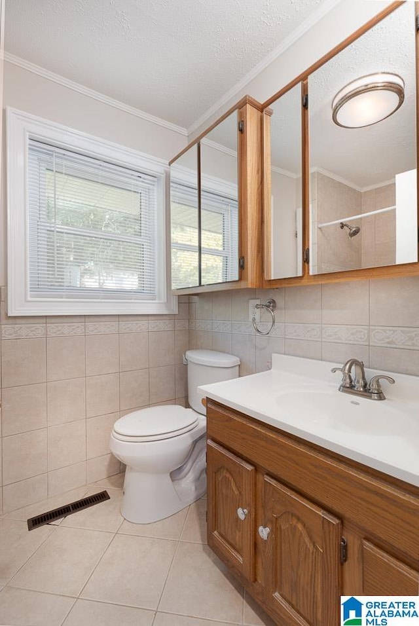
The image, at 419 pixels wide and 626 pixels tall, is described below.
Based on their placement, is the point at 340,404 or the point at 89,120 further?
the point at 89,120

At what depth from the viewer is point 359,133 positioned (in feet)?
3.62

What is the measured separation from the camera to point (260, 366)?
5.56 ft

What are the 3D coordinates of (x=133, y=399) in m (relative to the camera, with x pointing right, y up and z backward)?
(-0.53, -0.61, -2.04)

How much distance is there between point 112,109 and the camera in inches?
76.3

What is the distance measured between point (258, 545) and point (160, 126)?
250 cm

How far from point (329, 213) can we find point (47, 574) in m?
1.94

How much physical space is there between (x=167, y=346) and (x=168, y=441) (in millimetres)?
805

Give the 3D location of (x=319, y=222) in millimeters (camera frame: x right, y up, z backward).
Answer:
(461, 378, -1230)

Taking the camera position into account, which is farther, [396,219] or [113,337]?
[113,337]

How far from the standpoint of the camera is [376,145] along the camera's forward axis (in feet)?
3.47

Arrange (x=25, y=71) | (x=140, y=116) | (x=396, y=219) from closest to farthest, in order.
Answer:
(x=396, y=219)
(x=25, y=71)
(x=140, y=116)

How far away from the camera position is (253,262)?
4.74 ft

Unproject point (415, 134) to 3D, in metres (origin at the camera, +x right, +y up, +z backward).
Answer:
(0.67, 0.58, -0.95)

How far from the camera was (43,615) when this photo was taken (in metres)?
1.08

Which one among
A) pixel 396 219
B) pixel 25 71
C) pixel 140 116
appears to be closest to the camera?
pixel 396 219

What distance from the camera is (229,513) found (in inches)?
45.4

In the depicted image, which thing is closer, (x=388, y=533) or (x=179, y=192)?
(x=388, y=533)

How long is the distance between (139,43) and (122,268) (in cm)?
123

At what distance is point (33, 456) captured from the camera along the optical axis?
169 centimetres

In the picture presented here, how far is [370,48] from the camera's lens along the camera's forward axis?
1028 mm

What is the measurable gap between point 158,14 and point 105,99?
0.68m

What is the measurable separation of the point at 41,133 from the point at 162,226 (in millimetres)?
878
